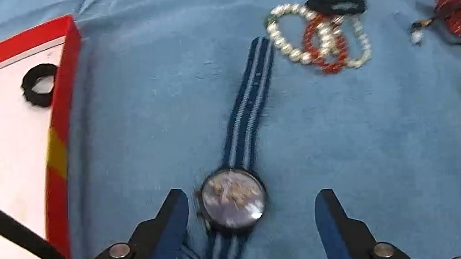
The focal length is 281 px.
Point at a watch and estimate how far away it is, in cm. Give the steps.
Position in the image: (234, 199)
Edges: (197, 197), (259, 220)
Apparent size = sqrt((259 - 197)^2 + (220 - 197)^2) = 66 px
Physical size: about 3.7 cm
Distance from the camera = focal length * physical size / apparent size = 281 * 3.7 / 66 = 15.8 cm
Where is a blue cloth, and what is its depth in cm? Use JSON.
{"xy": [346, 165], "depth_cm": 17.5}
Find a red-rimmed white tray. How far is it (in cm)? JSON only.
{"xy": [61, 101], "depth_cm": 16.8}
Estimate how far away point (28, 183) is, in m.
0.15
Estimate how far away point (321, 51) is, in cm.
22.7
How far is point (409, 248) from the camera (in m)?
0.14
